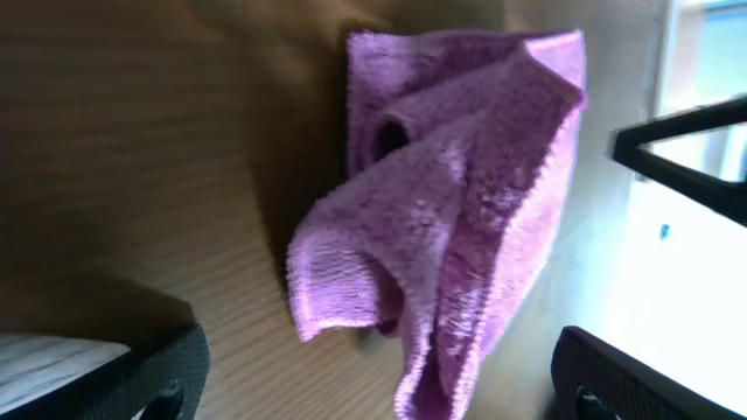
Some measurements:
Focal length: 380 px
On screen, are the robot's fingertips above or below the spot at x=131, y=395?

In the shot, the robot's fingertips are above the spot at x=131, y=395.

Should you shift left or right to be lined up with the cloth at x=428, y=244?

Hmm, right.

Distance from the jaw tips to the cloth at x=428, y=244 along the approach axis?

About 1.4 cm.

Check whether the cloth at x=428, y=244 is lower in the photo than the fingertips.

No.

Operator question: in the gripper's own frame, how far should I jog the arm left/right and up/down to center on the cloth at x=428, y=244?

It's 1.5 cm right and 2.1 cm up.

